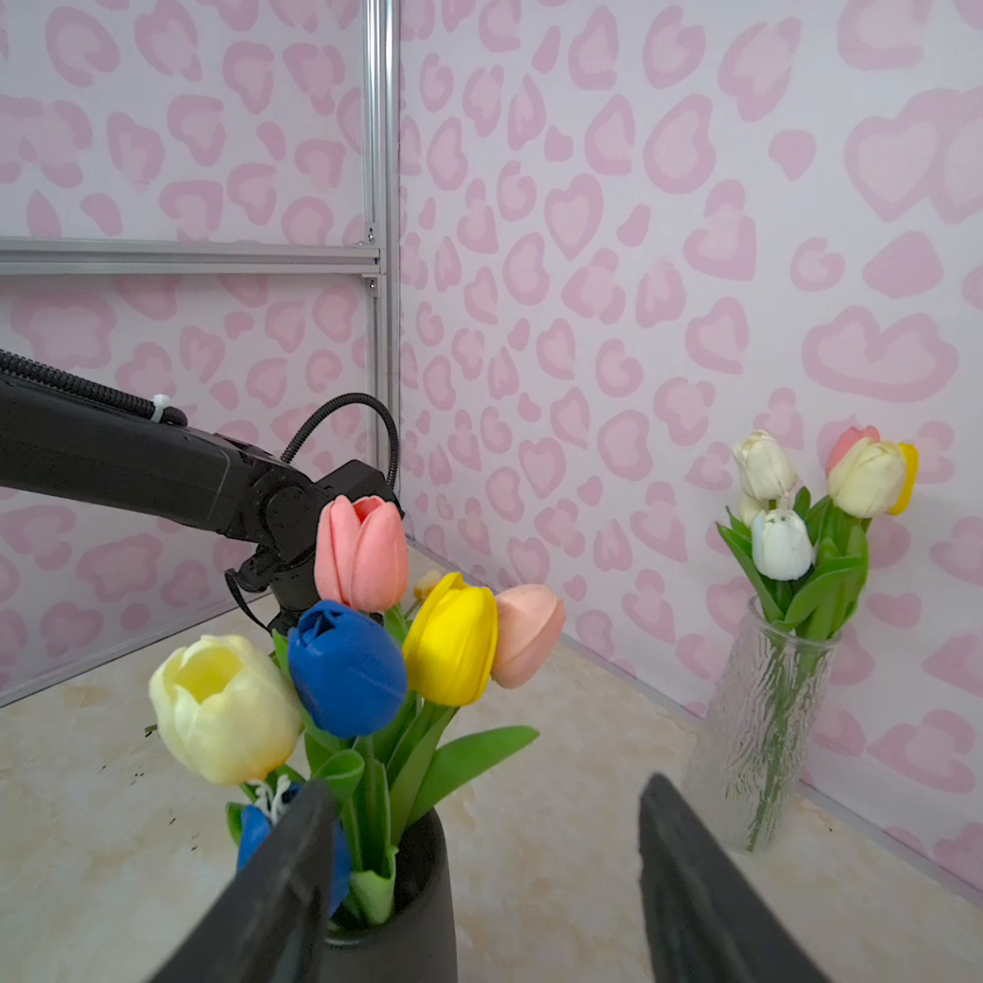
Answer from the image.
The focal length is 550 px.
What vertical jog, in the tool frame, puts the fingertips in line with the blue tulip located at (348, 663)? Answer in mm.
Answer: 24 mm down
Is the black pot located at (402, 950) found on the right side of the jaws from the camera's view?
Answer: No
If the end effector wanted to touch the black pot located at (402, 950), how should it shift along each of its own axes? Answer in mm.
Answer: 29 mm left, 149 mm down, 51 mm forward
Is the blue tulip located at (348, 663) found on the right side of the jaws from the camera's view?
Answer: No
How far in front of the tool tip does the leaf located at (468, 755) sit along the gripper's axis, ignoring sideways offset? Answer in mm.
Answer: 95 mm
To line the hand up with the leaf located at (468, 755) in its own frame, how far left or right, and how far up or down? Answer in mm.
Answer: 4 mm left, 104 mm down
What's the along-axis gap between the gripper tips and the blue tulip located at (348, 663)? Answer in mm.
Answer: 59 mm
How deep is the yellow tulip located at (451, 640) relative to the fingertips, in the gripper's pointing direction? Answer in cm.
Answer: 9.5 cm
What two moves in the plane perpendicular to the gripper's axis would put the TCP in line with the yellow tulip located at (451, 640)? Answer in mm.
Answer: 9 mm left, 47 mm down
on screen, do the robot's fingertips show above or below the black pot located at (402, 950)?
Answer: Above
